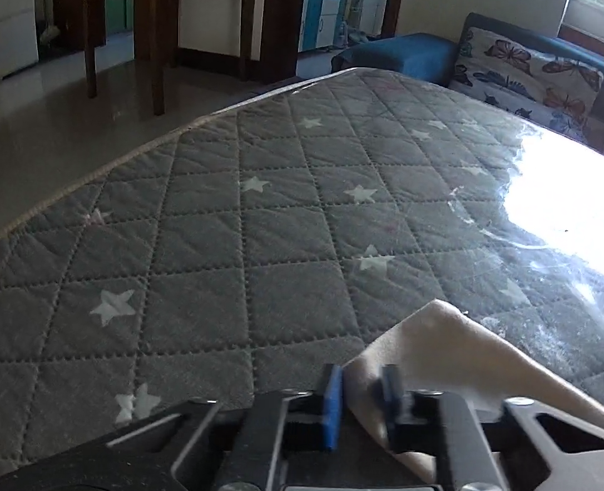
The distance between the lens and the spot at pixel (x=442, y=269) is 24 centimeters.
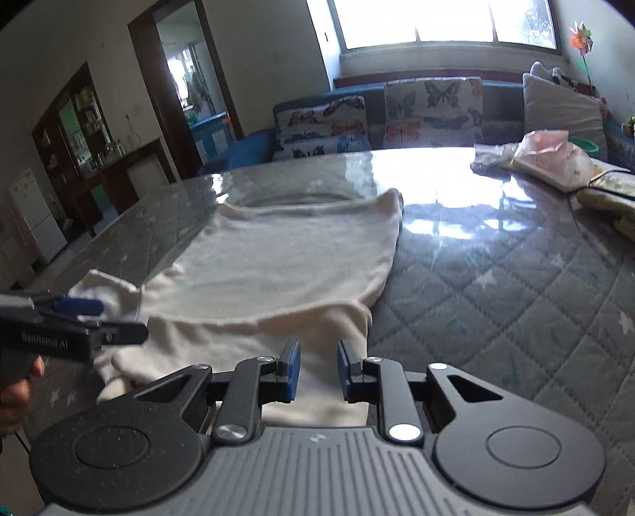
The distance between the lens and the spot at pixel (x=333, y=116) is 164 centimeters.
